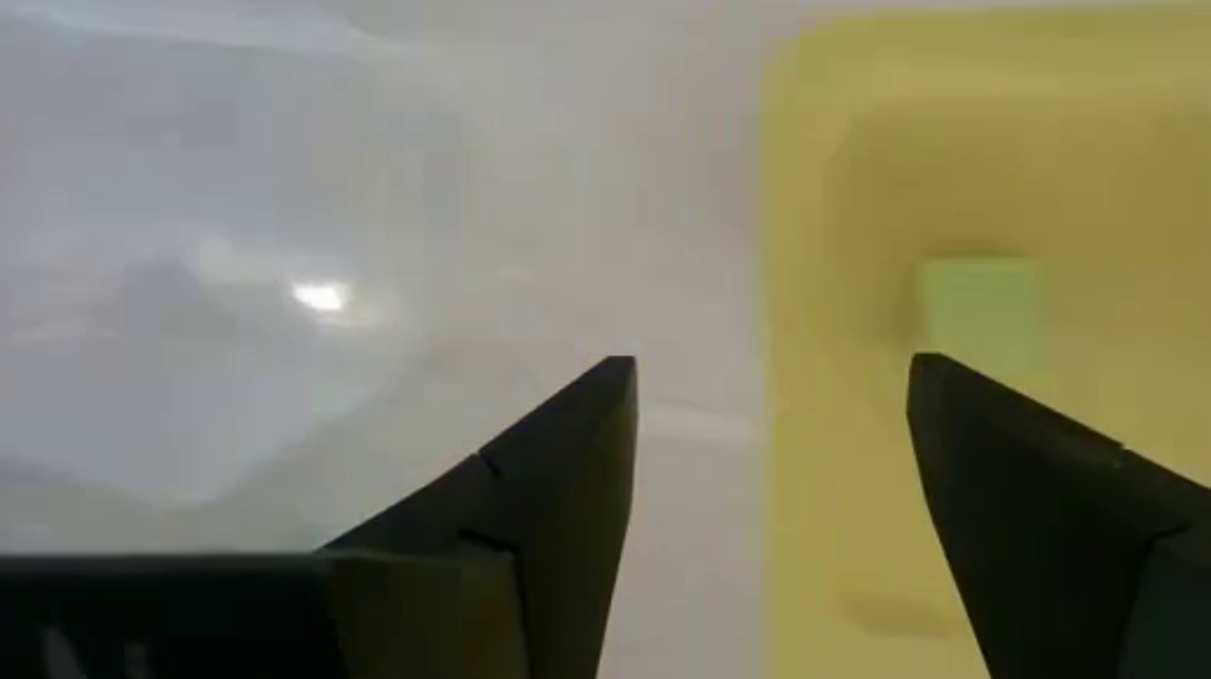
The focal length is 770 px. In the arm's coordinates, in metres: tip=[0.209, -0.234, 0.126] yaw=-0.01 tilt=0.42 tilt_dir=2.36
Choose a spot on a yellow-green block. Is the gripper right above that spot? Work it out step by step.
Yellow-green block: at (975, 291)
Where the gripper would land: (883, 300)
Error right in the image ≈ 0.026 m
Error up in the image ≈ 0.007 m
Image right, in the arm's axes = (cos(yaw), sin(yaw)) = (cos(-0.01), sin(-0.01)) = (1.000, -0.010)
Image up, in the arm's axes = (-sin(yaw), cos(yaw)) = (0.010, 1.000)
Move = error right × image right + error up × image up = 0.026 × (1.000, -0.010) + 0.007 × (0.010, 1.000) = (0.026, 0.007) m
New position = tip + move = (0.209, -0.234) + (0.026, 0.007) = (0.235, -0.227) m
Distance to move = √(0.026² + 0.007²) = 0.027 m
Lined up (within 0.02 m)? 0.027 ≥ 0.02, so no
